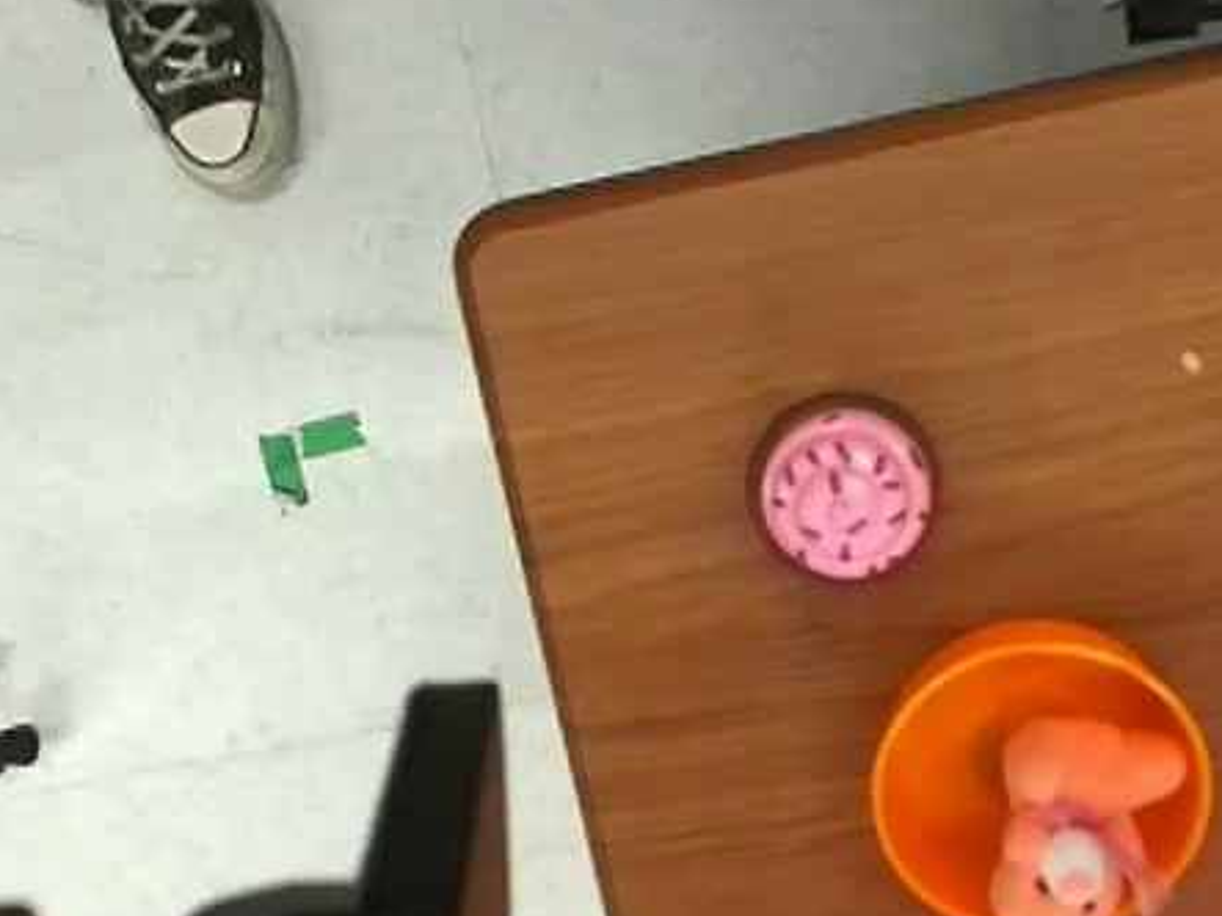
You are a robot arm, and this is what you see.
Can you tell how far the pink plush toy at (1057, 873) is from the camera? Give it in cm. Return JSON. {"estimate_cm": 52.8}
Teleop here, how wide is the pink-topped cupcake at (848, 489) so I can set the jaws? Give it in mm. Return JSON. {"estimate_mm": 47}
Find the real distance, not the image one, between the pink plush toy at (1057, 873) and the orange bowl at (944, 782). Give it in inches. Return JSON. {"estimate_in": 2.0}
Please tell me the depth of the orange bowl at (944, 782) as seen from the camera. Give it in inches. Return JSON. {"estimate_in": 22.4}
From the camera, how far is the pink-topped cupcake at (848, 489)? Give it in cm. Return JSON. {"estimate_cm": 50.8}
